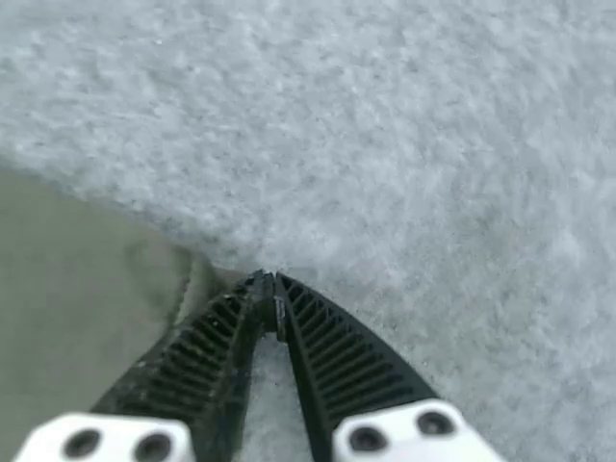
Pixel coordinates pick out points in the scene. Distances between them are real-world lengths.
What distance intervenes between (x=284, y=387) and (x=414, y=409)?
69 millimetres

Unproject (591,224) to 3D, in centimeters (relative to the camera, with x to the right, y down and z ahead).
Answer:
(11.2, 0.0, 17.0)

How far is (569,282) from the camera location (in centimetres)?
16.8

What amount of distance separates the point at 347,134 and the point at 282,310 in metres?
0.061

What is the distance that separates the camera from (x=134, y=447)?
0.071 meters

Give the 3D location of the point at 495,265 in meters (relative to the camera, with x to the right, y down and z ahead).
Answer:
(0.070, 0.015, 0.159)

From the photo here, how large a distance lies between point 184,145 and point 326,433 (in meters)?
0.089

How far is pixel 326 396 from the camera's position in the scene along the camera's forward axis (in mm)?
88

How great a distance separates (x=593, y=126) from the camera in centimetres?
16.9

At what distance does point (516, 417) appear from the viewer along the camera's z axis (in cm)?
16.3

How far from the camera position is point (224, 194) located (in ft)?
0.437

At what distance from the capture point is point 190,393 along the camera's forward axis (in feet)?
0.283

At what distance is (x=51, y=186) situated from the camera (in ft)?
0.397

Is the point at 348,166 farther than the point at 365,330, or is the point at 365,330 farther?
the point at 348,166

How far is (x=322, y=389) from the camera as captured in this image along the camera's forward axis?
0.296 ft

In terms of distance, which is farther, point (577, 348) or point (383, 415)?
point (577, 348)

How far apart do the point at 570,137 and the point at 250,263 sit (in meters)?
0.130

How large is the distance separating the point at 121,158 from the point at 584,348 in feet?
0.593

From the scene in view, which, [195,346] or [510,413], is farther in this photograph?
[510,413]

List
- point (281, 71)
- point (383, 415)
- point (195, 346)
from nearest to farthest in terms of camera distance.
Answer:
point (383, 415)
point (195, 346)
point (281, 71)

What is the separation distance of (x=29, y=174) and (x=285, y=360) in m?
0.092

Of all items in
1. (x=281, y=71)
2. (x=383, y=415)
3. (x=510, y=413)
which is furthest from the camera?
(x=510, y=413)

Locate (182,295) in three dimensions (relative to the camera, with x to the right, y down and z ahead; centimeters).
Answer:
(-3.4, 2.0, 12.4)
